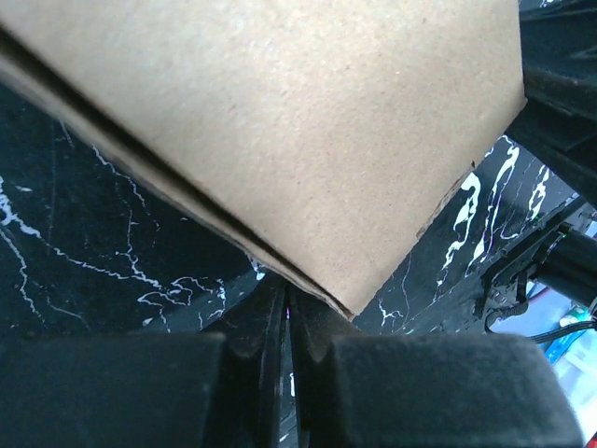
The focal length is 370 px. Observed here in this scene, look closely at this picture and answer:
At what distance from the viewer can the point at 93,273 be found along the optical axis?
0.118m

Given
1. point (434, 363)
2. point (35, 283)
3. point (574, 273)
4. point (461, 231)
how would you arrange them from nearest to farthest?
1. point (434, 363)
2. point (35, 283)
3. point (461, 231)
4. point (574, 273)

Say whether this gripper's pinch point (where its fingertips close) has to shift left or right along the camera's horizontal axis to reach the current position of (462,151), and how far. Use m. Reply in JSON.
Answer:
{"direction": "right", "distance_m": 0.052}

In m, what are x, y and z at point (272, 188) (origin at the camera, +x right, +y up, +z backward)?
(-0.004, 0.008, -0.077)

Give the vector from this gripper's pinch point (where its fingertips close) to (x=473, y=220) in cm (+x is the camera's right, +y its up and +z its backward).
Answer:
(13.1, 2.3, -10.9)

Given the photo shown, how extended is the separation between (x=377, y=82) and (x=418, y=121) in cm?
1.8

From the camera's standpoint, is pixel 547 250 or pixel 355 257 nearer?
pixel 355 257

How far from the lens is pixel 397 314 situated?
0.261 m

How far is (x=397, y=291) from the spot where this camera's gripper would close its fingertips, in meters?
0.122

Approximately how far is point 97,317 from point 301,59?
0.111 meters

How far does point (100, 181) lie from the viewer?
0.106m

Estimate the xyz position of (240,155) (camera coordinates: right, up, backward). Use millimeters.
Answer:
(-10, 14, -71)

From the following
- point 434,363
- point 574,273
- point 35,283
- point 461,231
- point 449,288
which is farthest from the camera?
point 574,273

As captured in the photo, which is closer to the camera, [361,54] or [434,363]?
[434,363]

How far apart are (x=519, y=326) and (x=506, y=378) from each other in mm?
573

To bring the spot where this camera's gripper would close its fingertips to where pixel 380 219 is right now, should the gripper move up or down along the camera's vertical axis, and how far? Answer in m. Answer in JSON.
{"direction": "up", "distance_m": 0.021}

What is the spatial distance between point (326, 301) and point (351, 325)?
0.054ft

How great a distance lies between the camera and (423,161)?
0.099 m

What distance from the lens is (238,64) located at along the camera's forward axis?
63 millimetres

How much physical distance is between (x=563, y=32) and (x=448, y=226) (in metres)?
0.143

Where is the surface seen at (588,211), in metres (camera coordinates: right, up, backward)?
(0.324, 0.016, -0.394)

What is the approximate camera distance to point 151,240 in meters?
0.124

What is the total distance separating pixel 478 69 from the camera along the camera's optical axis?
0.311 ft

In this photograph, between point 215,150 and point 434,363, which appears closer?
point 434,363

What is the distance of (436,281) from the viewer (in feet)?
0.891

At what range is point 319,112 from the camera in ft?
0.246

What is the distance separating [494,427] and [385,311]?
0.228m
